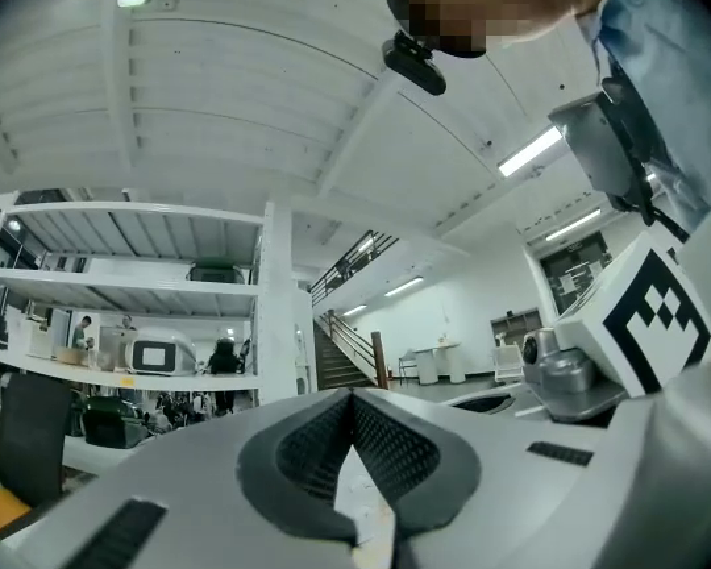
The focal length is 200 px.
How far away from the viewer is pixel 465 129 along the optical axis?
1532 mm

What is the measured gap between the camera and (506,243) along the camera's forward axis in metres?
3.15

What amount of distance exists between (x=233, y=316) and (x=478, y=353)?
12.815ft

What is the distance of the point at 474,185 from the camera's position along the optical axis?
7.327ft

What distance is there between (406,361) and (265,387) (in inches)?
173.08

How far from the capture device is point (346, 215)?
2209 mm

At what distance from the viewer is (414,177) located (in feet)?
6.89

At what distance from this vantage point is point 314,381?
3005 mm

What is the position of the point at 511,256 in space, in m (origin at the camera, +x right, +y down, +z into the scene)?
(2.787, -0.530, 3.049)

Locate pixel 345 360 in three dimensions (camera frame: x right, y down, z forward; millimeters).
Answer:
(-214, 1676, 4200)

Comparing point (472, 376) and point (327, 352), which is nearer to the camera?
point (472, 376)

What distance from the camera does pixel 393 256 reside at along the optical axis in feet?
12.62

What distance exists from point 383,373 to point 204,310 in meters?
3.54

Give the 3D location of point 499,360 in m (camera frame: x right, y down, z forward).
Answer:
(2.241, 1.148, 2.582)

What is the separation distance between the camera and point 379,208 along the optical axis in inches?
97.36

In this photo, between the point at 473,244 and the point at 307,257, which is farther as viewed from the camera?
the point at 307,257

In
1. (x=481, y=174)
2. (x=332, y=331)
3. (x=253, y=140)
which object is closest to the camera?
(x=253, y=140)

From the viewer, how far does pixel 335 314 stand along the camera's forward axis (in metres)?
5.68

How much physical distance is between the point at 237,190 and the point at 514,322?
13.987ft

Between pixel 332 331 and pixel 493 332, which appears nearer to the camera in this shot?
pixel 493 332

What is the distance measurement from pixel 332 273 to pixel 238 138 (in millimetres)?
5199

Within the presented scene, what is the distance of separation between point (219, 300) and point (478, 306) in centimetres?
397.2

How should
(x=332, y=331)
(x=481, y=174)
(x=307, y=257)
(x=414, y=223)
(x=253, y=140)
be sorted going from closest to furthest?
(x=253, y=140), (x=481, y=174), (x=414, y=223), (x=332, y=331), (x=307, y=257)
